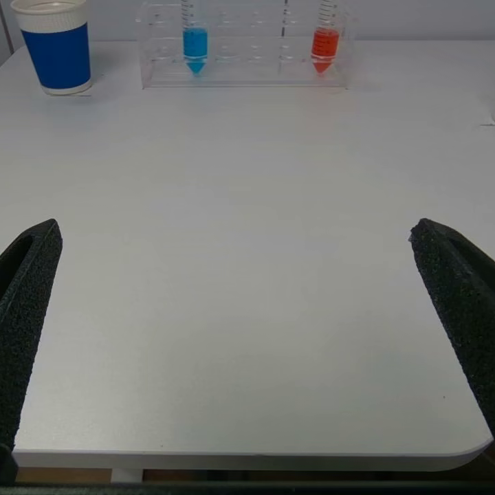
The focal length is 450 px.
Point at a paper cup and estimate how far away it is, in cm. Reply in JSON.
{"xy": [64, 49], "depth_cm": 47.8}
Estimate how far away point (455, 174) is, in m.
0.374
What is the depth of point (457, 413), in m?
0.219
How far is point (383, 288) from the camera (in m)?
0.281
